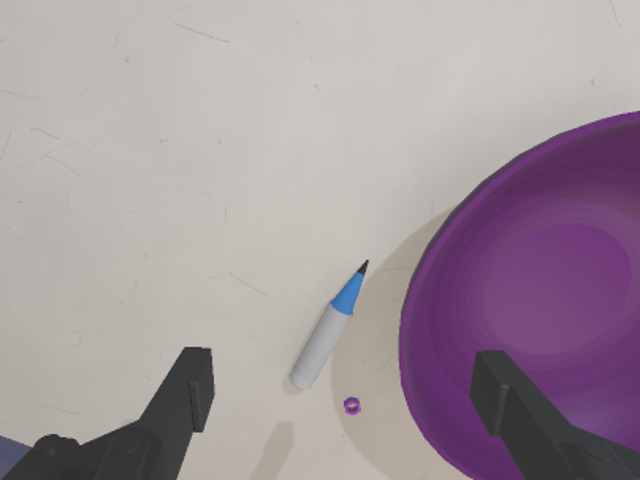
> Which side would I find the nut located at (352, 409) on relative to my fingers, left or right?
right
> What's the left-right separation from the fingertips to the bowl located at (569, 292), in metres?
0.135 m to the right
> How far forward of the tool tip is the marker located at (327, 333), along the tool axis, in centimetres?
10.7 cm
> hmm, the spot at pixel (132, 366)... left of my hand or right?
left
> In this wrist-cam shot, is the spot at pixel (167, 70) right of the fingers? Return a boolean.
false
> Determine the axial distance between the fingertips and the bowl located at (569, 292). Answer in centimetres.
11.9 cm
